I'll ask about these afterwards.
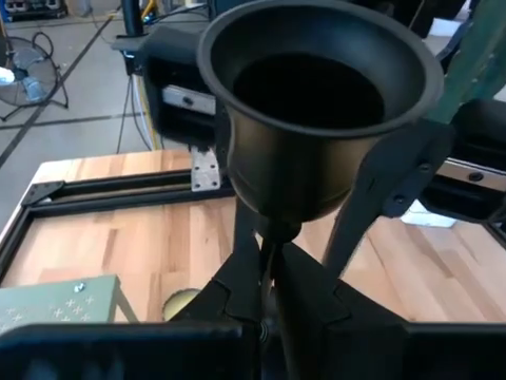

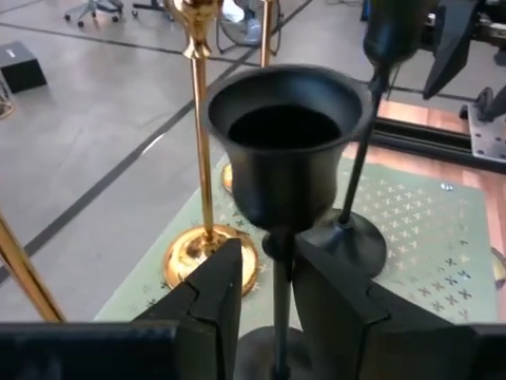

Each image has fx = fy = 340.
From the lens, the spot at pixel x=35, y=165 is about 191 cm away.
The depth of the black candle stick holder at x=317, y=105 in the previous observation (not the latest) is 9 cm.
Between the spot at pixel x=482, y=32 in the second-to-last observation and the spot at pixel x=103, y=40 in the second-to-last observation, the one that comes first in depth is the spot at pixel x=482, y=32 in the second-to-last observation.
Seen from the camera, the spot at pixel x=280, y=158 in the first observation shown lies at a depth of 7 cm.
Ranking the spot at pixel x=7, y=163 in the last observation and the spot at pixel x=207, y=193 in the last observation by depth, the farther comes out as the spot at pixel x=7, y=163 in the last observation.
